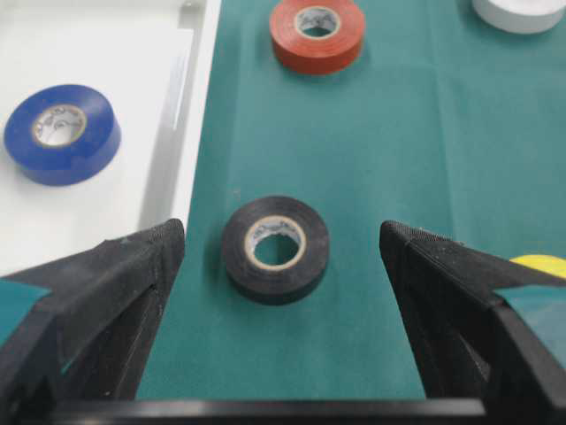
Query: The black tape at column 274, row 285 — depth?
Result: about 325 mm
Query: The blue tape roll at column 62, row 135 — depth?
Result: about 403 mm
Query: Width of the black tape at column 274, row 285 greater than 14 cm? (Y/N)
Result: N
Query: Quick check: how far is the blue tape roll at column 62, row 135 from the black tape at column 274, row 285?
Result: about 197 mm
